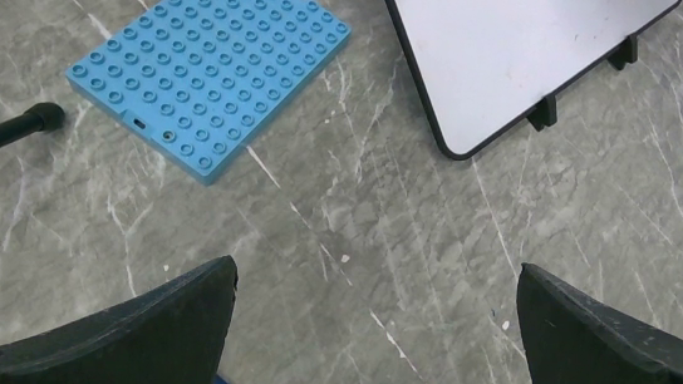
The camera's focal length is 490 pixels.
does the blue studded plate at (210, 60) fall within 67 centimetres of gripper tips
yes
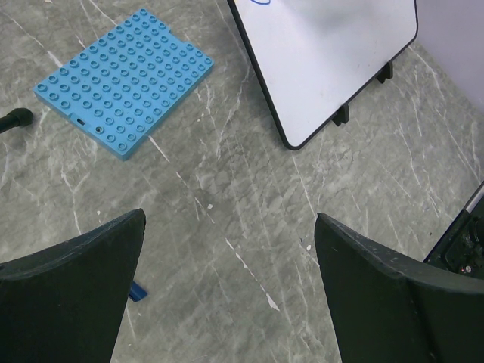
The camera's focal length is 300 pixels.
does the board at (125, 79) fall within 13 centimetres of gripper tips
no
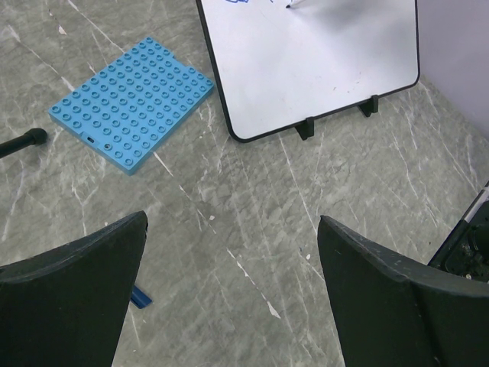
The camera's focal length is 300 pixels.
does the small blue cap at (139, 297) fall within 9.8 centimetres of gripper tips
no
